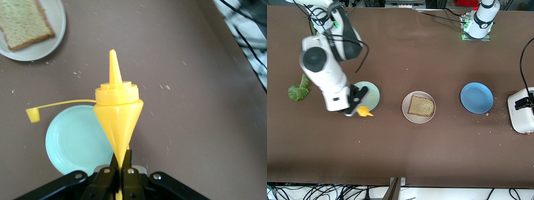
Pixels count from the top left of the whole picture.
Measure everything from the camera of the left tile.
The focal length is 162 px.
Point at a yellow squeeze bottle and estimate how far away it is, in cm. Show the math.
Pixel: (117, 118)
Opposite edges: (96, 102), (139, 116)
Span in pixels = sqrt((139 - 96)**2 + (116 - 102)**2) = 45 px
Real span ~ 4.0 cm
Depth = focal length * real span / span in pixels = 162 * 4.0 / 45 = 14.4 cm
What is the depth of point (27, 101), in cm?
42.4
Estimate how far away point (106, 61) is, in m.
0.423
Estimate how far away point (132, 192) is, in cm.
8.8
